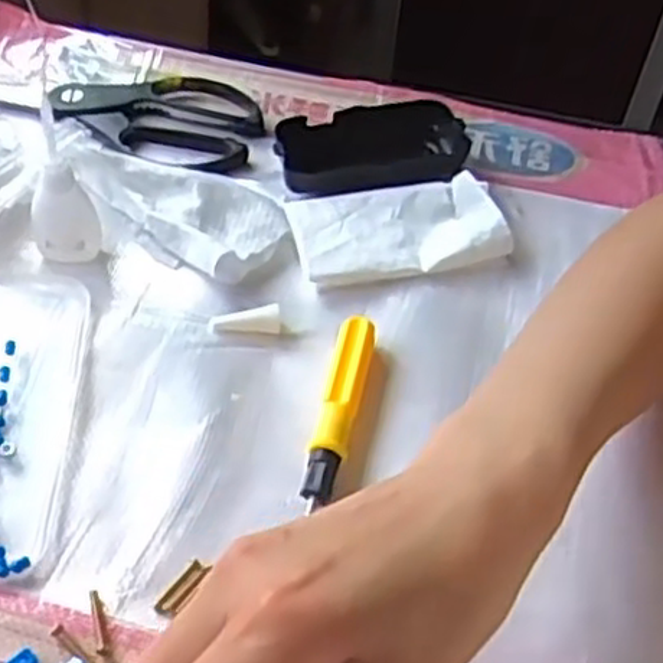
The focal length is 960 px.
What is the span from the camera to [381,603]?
0.269 meters

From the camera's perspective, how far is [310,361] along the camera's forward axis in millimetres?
473

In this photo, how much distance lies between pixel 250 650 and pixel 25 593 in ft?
0.535

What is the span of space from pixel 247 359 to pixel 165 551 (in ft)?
0.368

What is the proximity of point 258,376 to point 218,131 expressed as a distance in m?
0.191

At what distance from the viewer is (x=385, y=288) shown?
51.6 centimetres

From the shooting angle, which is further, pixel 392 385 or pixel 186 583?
pixel 392 385

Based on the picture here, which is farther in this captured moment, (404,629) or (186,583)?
(186,583)

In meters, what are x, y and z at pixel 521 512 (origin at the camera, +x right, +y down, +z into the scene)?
(0.059, 0.057, 0.307)

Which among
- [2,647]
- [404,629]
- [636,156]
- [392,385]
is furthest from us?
[636,156]

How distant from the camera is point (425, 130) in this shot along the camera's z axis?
59.4cm

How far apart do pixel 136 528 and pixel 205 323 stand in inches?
4.72

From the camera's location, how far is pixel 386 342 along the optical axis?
48.9 centimetres

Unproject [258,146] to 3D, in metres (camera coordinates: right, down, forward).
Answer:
(-0.045, -0.114, 0.585)

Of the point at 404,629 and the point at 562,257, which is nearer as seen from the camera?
the point at 404,629

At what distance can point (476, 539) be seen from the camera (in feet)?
0.961

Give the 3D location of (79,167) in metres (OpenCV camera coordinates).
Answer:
(-0.143, -0.093, 0.536)

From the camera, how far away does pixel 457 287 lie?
526 mm

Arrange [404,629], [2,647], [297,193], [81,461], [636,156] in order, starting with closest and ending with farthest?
1. [404,629]
2. [2,647]
3. [81,461]
4. [297,193]
5. [636,156]

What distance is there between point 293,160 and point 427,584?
12.74 inches

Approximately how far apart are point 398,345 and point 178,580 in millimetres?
169

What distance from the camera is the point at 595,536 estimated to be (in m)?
0.415

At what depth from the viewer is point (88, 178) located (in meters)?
0.540
